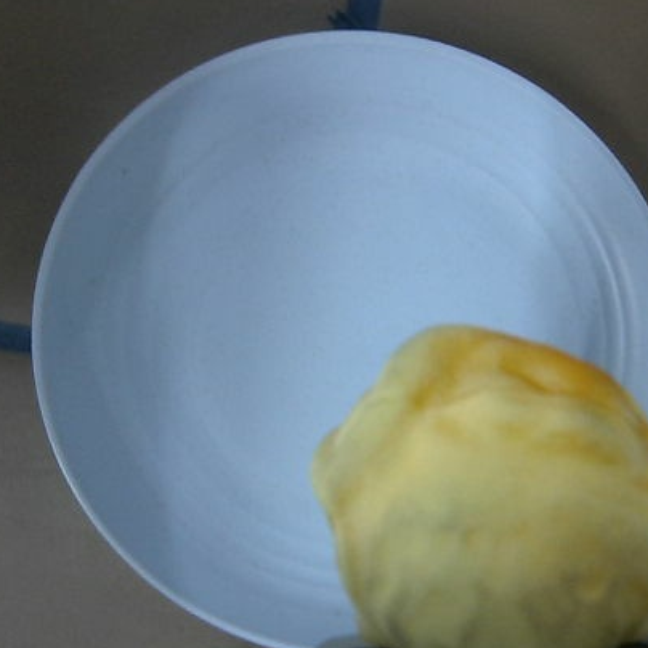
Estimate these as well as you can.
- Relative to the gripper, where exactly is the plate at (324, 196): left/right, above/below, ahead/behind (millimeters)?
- Should be 42 mm to the left, 92 mm up and 91 mm forward.
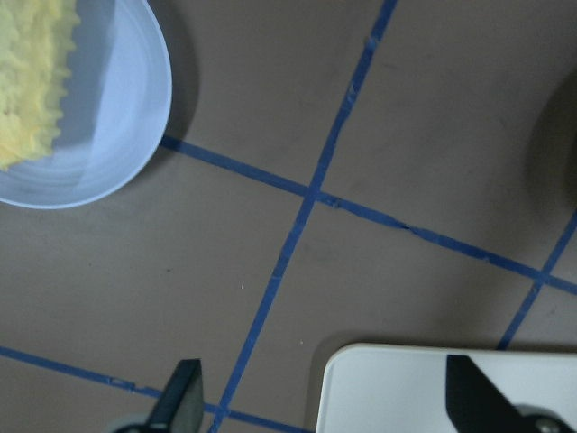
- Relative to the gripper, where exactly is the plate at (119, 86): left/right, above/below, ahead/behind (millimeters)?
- Should be 144 mm to the left, 139 mm up and 179 mm forward.
